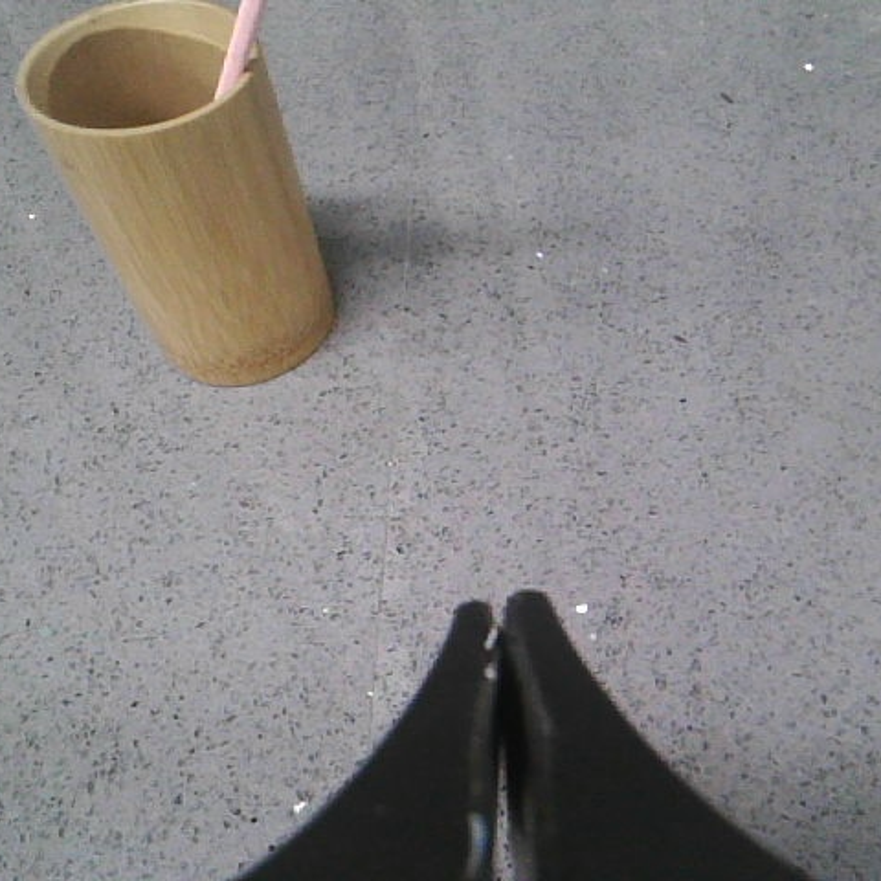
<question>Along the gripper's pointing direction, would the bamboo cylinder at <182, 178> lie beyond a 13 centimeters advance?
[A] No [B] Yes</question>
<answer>[B] Yes</answer>
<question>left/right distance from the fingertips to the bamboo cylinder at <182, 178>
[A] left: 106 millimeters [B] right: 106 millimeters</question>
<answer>[A] left: 106 millimeters</answer>
